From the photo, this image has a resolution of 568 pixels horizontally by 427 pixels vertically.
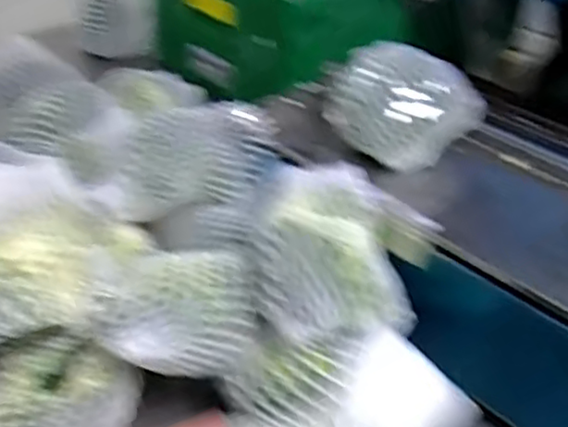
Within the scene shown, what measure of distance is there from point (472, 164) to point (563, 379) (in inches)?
8.84

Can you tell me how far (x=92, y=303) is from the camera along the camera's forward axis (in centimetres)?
53.2

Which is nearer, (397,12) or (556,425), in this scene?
(556,425)

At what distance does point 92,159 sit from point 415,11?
610 mm

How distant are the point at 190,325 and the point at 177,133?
250 millimetres

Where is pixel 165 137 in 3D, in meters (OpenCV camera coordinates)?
(-0.123, -0.079, 0.694)

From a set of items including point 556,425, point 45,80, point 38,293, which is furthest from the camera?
point 45,80

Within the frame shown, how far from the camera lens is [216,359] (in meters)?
0.558

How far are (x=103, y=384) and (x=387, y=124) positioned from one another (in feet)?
1.157

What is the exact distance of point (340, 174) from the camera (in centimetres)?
65.9

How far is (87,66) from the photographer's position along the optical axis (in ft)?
4.061

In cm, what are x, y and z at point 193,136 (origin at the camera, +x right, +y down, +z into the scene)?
(-9.6, -8.2, 71.6)

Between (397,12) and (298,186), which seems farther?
(397,12)

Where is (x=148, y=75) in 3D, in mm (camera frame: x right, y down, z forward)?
(-200, -204, 985)

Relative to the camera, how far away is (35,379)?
1.822 feet

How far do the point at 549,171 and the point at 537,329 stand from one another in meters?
0.170

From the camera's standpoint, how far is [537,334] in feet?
1.980

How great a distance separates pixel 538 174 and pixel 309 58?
49.4 cm

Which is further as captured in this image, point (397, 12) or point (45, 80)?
point (397, 12)

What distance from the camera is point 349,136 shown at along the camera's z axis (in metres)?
0.668

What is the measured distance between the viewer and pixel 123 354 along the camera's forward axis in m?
0.519

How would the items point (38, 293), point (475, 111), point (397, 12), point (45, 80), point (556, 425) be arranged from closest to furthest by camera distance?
point (38, 293), point (556, 425), point (475, 111), point (45, 80), point (397, 12)

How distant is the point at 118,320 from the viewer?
52.5 centimetres
